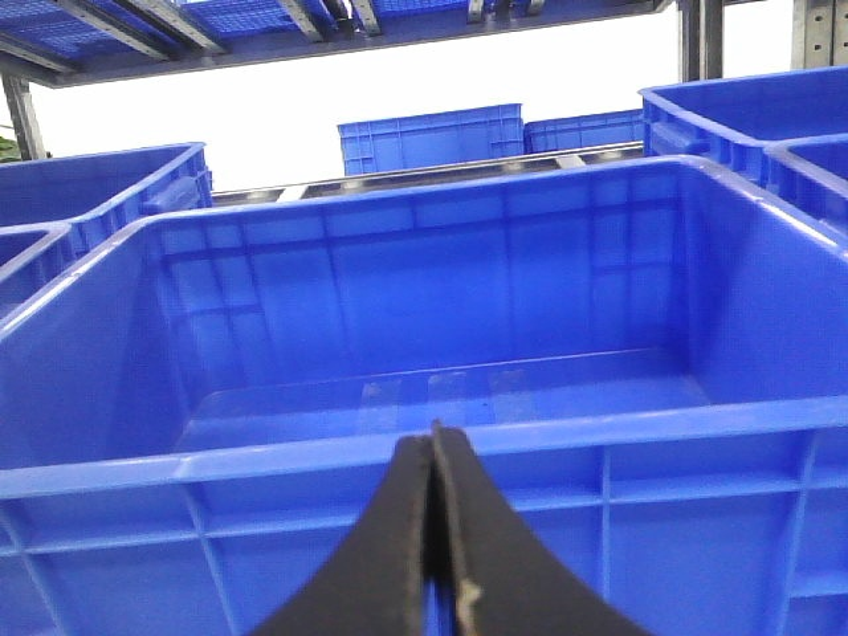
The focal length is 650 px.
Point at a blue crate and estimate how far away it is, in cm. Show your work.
Location: (478, 133)
Endpoints: (342, 150), (522, 128)
Span in pixels = √((522 − 342)² + (150 − 128)²) = 181 px
Real span ≈ 43.2 cm
Depth = focal length × real span ÷ span in pixels = 650 × 43.2 ÷ 181 = 155.1 cm
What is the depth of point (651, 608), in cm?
24.6
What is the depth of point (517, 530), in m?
0.081
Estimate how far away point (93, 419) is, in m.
0.401
